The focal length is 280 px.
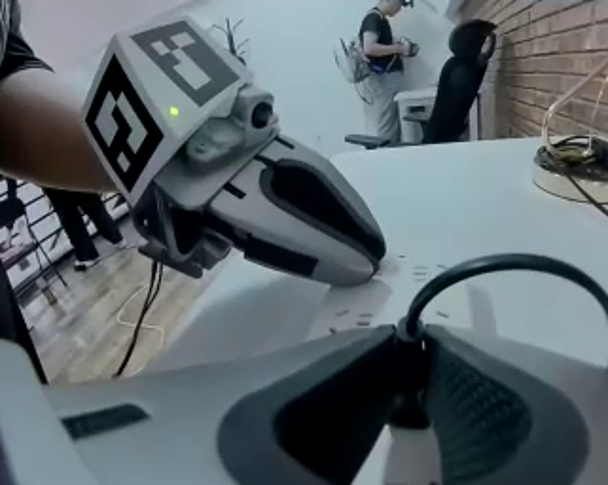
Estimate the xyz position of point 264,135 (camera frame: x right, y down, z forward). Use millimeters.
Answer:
(-30, -72, 197)

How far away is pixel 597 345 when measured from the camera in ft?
0.352

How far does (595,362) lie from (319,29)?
3099mm

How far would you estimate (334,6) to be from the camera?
219.9 centimetres

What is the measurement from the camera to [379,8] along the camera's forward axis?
1876 millimetres

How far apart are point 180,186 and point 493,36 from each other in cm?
131.3

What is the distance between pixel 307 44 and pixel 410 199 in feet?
9.348

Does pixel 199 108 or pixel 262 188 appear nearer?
pixel 199 108

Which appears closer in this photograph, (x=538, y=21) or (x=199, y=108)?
(x=199, y=108)

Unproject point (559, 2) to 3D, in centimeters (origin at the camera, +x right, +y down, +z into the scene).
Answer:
(61.5, -62.2, 37.0)

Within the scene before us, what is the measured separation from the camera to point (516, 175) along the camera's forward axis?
1.044 feet

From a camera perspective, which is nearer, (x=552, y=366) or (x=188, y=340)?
(x=552, y=366)

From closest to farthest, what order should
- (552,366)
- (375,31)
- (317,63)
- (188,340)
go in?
1. (552,366)
2. (188,340)
3. (375,31)
4. (317,63)

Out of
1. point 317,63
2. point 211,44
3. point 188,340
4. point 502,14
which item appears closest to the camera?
point 211,44

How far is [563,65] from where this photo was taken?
17.46 inches

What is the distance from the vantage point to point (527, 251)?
0.194 m

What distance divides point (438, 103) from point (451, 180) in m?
0.852

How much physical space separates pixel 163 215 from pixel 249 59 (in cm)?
325.8

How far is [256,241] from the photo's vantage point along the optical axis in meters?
0.176

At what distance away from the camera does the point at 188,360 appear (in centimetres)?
21.4

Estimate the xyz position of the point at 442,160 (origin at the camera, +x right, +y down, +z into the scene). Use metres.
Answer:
(0.236, -0.142, 0.443)

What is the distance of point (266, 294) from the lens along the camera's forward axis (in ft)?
0.844
